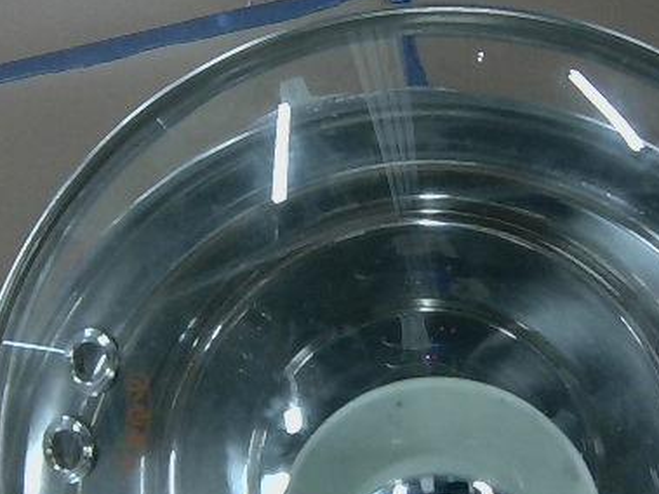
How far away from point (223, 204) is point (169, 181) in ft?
0.05

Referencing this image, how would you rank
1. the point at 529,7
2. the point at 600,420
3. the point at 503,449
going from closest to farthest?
the point at 503,449 → the point at 600,420 → the point at 529,7

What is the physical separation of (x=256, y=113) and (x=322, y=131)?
0.02m

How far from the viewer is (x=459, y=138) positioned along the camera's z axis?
202 mm

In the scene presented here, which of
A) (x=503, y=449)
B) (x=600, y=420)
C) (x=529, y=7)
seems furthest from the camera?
(x=529, y=7)

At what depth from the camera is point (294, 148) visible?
0.686 ft

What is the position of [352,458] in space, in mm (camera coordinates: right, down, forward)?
(5, 44, 167)

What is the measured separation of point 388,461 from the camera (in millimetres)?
163

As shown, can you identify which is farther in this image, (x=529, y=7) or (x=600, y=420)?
(x=529, y=7)

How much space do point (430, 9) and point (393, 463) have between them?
0.11 m

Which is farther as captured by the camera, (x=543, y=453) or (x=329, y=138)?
(x=329, y=138)

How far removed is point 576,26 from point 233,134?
9.0 cm

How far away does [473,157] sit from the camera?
0.20 m

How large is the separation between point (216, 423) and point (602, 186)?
0.12 meters

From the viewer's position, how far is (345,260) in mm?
215

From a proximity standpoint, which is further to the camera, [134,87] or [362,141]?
[134,87]

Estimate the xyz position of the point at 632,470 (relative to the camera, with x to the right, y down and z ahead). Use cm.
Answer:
(7.8, 5.8, 20.3)

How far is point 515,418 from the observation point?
0.17 m

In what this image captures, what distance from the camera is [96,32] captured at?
36.6 centimetres

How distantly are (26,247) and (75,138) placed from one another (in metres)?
0.17

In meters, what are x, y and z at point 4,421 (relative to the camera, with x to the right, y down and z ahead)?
(-0.082, 0.044, 0.209)

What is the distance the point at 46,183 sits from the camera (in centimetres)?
36.3

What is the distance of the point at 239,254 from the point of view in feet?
0.70
